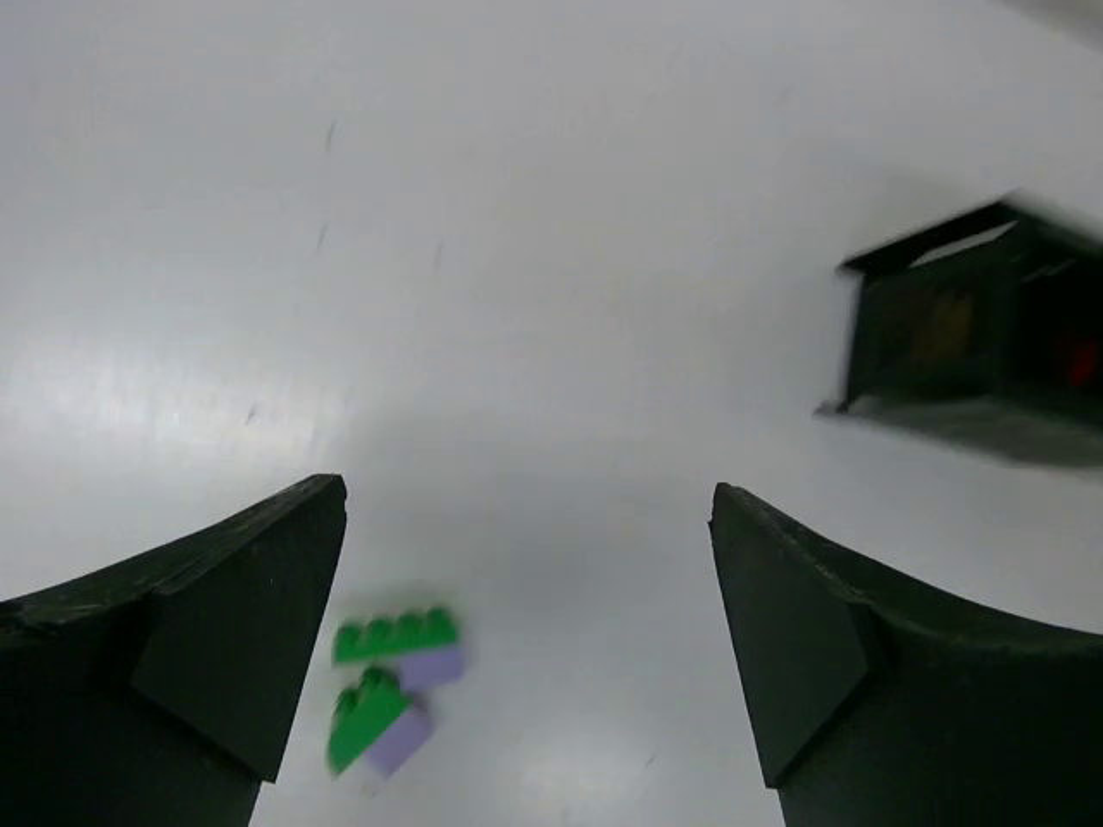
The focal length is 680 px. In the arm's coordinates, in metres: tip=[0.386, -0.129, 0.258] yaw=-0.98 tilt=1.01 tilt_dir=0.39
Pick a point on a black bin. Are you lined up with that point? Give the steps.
Black bin: pixel (974, 336)
Spot straight below the gripper: (409, 488)
Offset right in the picture ≈ 0.275 m
Offset up in the picture ≈ 0.082 m
Picture right, in the arm's axes = (cos(yaw), sin(yaw)) = (cos(-0.98), sin(-0.98)) = (0.557, -0.830)
Picture up, in the arm's axes = (-sin(yaw), cos(yaw)) = (0.830, 0.557)
Move = offset right × picture right + offset up × picture up = 0.275 × (0.557, -0.830) + 0.082 × (0.830, 0.557) = (0.221, -0.183) m
New position = tip + move = (0.386, -0.129) + (0.221, -0.183) = (0.607, -0.312) m
Length of the move = √(0.221² + (-0.183)²) = 0.287 m
Lined up (within 0.02 m)? 0.287 ≥ 0.02, so no
